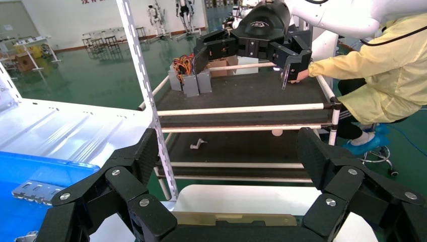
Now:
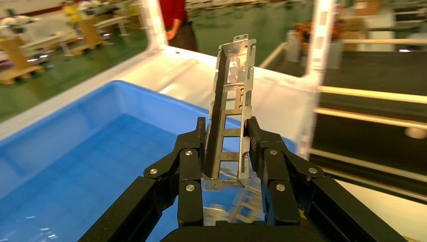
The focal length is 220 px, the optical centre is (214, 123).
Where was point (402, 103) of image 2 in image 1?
[251, 113]
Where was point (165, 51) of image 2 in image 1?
[21, 103]
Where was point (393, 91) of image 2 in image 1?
[247, 105]
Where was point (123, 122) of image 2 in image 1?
out of view
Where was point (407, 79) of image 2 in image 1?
[257, 94]
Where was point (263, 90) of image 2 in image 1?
[111, 126]
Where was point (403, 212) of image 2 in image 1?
[245, 195]
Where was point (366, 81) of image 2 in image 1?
[230, 100]
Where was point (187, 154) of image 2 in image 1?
on the gripper
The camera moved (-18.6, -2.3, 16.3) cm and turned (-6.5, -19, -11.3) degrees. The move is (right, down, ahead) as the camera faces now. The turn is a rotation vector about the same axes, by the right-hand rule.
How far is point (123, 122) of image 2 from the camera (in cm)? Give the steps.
Match in image 1: out of view, so can't triangulate
Depth ≈ 44.9 cm
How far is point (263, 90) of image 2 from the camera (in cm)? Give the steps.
Match in image 1: (111, 126)
Lens distortion: small
With the camera's turn undone = (111, 126) rotated by (6.5, 19, 11.3) degrees = (193, 90)
Disparity in x = 193 − 263 = -70 px
Pixels from centre = 193 − 214 = -21 px
Depth = (focal length × move right − pixels from centre × move ahead) ÷ disparity = (220 × (-18.6) − (-21) × 16.3) ÷ (-70) = (-4092 − (-342.3)) ÷ (-70) = -3749.7 ÷ (-70) = 53.6 cm
